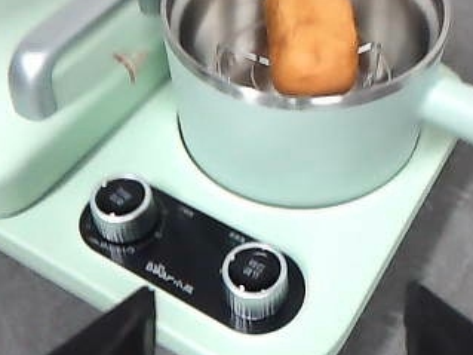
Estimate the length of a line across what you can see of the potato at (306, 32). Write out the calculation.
Actual span ≈ 4.9 cm
Edge pixels: (267, 35), (356, 29)
Span in pixels = sqrt((356 - 267)^2 + (35 - 29)^2) = 89 px
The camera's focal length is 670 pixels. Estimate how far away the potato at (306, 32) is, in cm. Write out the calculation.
Depth = focal length * actual span / span in pixels = 670 * 4.9 / 89 = 36.9 cm
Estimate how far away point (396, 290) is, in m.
0.41
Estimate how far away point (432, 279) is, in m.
0.41
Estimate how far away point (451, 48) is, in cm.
56.0
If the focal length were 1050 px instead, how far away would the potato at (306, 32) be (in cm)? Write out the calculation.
Depth = focal length * actual span / span in pixels = 1050 * 4.9 / 89 = 57.8 cm
